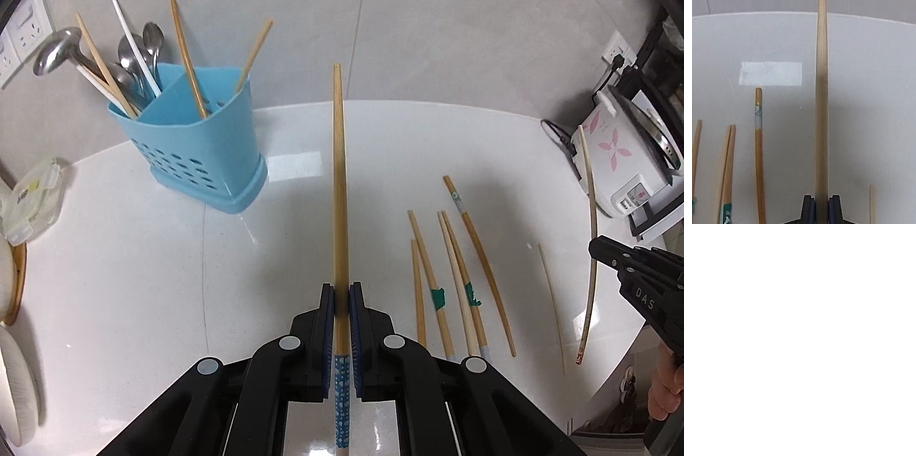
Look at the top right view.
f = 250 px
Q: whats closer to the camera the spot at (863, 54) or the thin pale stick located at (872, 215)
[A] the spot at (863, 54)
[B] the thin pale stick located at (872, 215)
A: B
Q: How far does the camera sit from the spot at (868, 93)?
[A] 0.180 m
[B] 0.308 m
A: B
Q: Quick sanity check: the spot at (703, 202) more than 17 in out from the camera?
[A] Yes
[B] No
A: B
